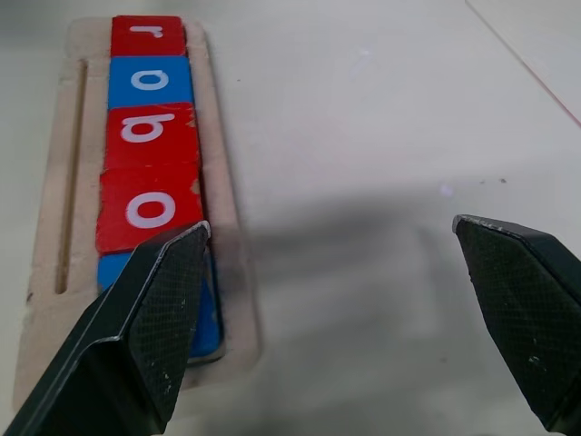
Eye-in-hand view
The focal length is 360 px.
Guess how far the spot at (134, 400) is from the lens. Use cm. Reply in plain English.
The spot at (134, 400) is at a depth of 6.3 centimetres.
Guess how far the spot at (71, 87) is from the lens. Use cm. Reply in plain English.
The spot at (71, 87) is at a depth of 14.2 centimetres.
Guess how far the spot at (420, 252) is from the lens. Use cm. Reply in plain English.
The spot at (420, 252) is at a depth of 12.7 centimetres.
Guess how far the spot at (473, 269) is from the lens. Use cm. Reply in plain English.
The spot at (473, 269) is at a depth of 9.5 centimetres.
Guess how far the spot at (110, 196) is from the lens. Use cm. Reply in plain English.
The spot at (110, 196) is at a depth of 11.1 centimetres.
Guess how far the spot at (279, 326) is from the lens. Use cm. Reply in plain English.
The spot at (279, 326) is at a depth of 10.6 centimetres.
